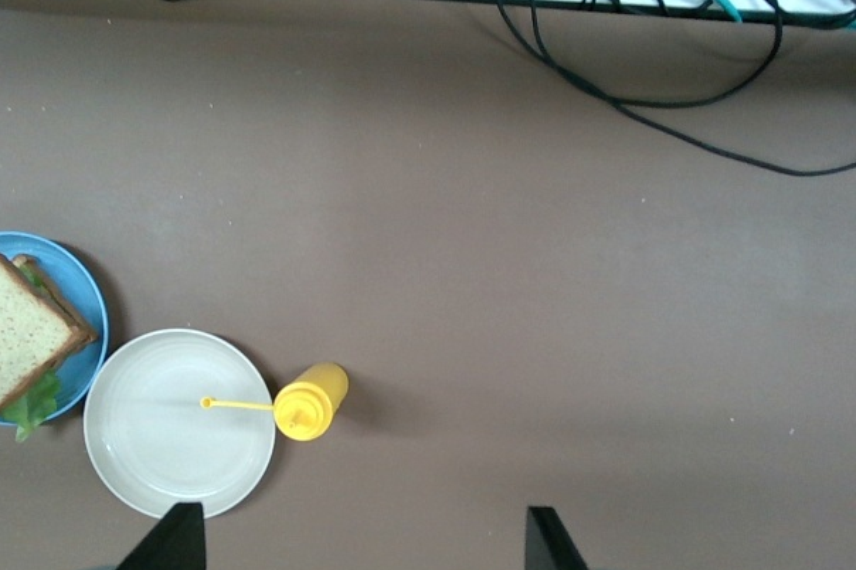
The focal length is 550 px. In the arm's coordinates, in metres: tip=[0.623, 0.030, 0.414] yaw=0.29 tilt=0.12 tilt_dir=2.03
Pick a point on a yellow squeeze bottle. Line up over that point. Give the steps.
Yellow squeeze bottle: pixel (306, 404)
Where the gripper would land: (400, 374)
Gap right in the image ≈ -0.070 m
Gap up in the image ≈ -0.007 m
Image right, in the arm's axes = (cos(yaw), sin(yaw)) = (cos(0.29), sin(0.29)) = (0.958, 0.286)
Image up, in the arm's axes = (-sin(yaw), cos(yaw)) = (-0.286, 0.958)
Move = gap right × image right + gap up × image up = -0.070 × (0.958, 0.286) + (-0.007) × (-0.286, 0.958) = (-0.065, -0.027) m
Target = tip + move = (0.623, 0.030) + (-0.065, -0.027) = (0.558, 0.003) m
Length of the move = √((-0.065)² + (-0.027)²) = 0.070 m
Lined up before the move (within 0.02 m)? 0.070 ≥ 0.02, so no
